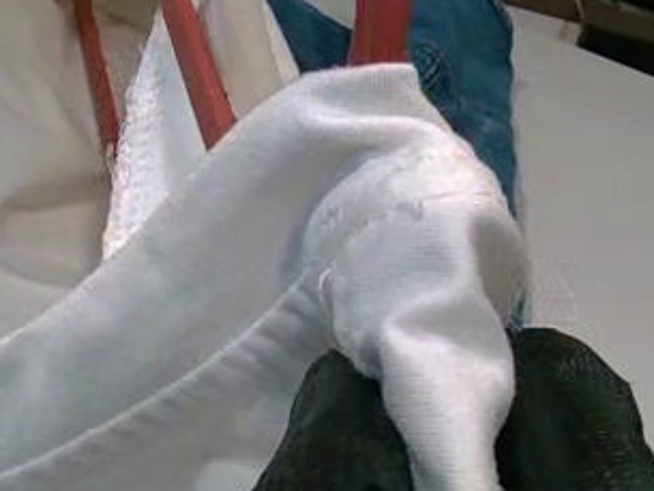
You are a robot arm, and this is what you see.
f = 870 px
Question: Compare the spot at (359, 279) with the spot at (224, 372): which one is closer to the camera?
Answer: The spot at (359, 279)

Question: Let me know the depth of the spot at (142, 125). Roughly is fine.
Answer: 18cm

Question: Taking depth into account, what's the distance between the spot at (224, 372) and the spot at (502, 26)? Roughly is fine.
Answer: 44cm

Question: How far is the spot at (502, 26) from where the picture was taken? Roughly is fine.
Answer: 51cm

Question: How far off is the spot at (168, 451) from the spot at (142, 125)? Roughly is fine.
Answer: 9cm

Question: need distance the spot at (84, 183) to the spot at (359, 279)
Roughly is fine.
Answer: 14cm

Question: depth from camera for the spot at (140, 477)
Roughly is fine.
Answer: 11cm

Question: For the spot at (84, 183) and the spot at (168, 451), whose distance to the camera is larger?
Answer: The spot at (84, 183)

